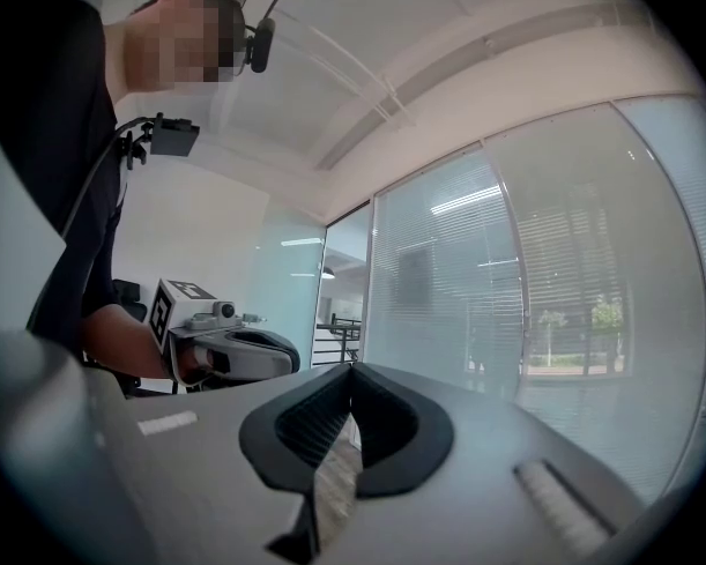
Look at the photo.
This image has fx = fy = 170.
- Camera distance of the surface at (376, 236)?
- Its depth is about 1431 mm.
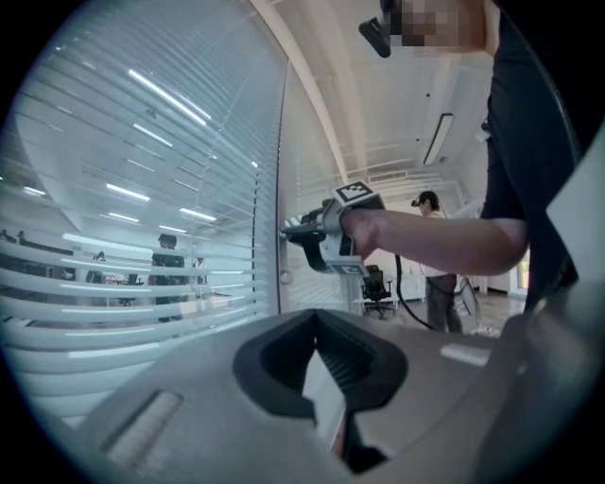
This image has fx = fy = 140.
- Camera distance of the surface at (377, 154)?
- Its depth is about 2739 mm.
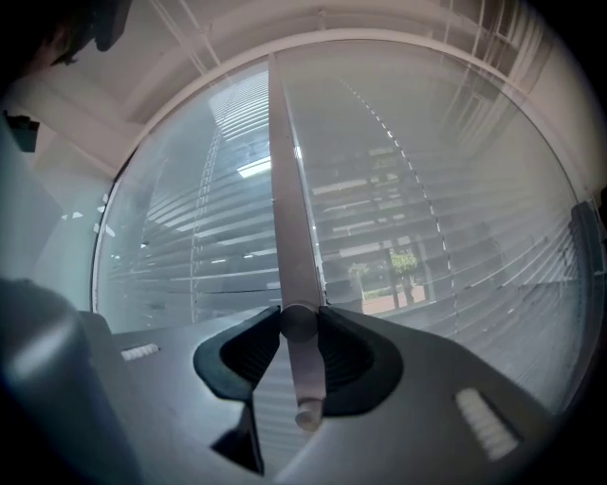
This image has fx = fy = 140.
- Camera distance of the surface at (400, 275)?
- Its depth is about 129 mm.
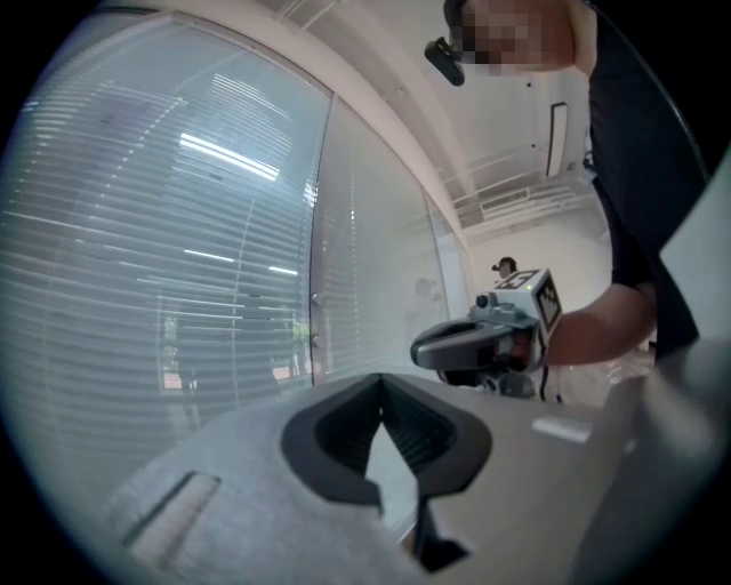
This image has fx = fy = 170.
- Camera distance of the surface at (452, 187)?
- Its depth is about 2771 mm.
